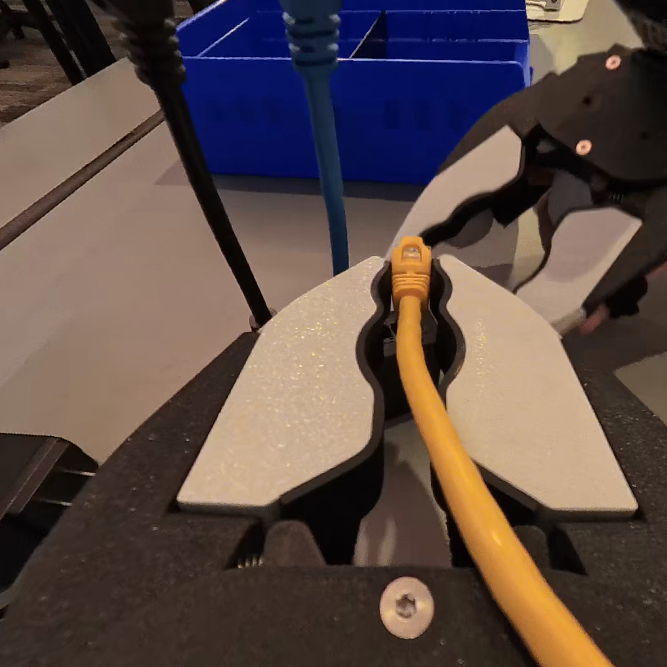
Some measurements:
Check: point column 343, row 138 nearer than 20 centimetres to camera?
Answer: no
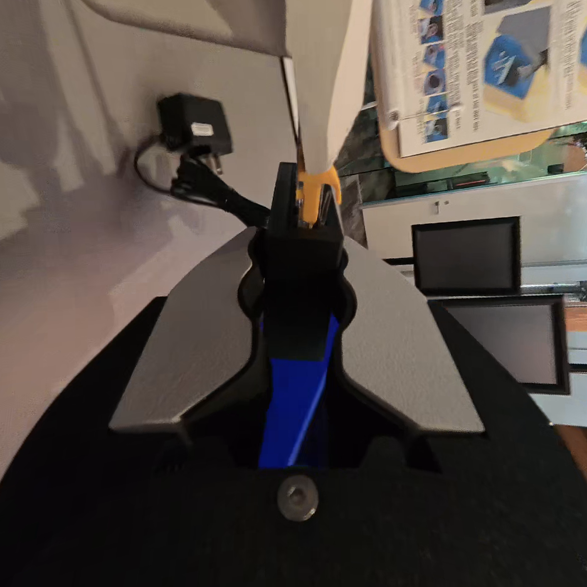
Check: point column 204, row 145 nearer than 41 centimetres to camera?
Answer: yes
